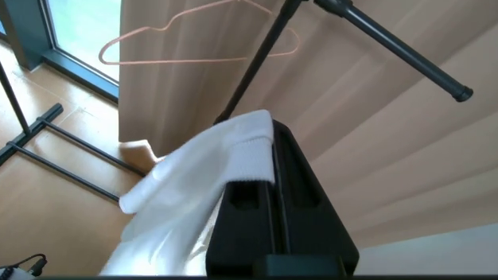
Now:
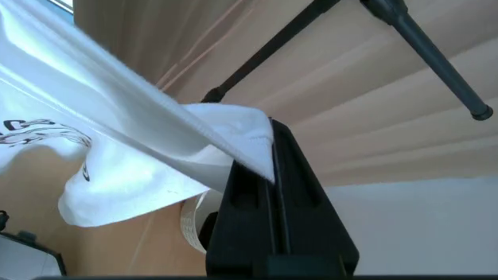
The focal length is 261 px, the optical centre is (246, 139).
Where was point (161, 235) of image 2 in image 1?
out of view
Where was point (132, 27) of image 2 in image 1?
[162, 88]
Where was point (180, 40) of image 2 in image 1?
[201, 97]
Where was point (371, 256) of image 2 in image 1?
out of view
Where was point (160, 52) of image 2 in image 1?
[184, 109]
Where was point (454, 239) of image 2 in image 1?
out of view
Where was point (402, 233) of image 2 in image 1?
out of view
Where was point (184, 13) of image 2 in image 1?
[202, 71]
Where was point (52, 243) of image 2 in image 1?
out of view
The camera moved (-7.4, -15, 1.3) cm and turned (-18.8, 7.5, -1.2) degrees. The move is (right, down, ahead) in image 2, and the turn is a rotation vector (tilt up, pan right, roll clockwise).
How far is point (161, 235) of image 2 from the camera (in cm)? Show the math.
Same point in image 1: out of view, so can't triangulate
Depth ≈ 126.5 cm
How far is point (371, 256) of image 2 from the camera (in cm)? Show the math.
Same point in image 1: out of view, so can't triangulate
Depth ≈ 115.6 cm
